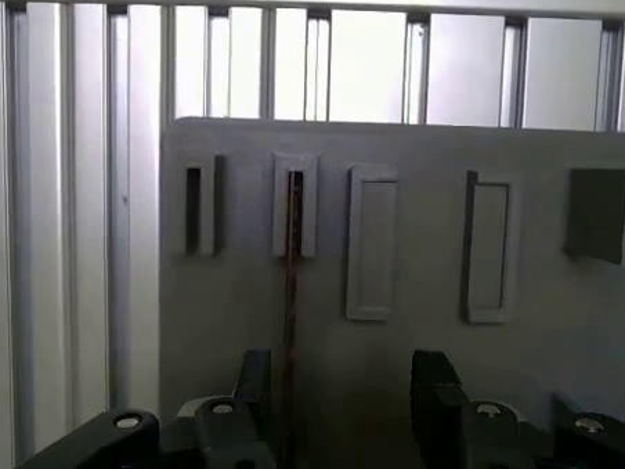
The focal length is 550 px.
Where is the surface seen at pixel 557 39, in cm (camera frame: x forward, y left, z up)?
(21.7, -9.8, 7.8)

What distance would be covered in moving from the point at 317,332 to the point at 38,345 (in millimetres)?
116

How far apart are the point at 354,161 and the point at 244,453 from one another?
0.454ft

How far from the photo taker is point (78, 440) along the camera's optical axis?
0.312 feet

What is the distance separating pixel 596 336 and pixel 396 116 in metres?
0.120

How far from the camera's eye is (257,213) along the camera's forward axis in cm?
21.1

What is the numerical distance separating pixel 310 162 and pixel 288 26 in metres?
0.062

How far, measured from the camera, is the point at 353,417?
8.82 inches

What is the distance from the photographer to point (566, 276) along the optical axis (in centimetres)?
22.0

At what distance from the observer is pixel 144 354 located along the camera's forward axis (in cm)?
22.4

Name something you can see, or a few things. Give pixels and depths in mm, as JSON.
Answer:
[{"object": "grey fixture plate", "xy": [548, 341], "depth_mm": 223}]

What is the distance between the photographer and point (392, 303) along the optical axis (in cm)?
21.7

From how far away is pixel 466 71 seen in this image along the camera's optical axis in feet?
0.712

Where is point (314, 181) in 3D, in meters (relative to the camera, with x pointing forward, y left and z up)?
(0.191, -0.001, 0.018)

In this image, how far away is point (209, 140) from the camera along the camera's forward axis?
20.6cm
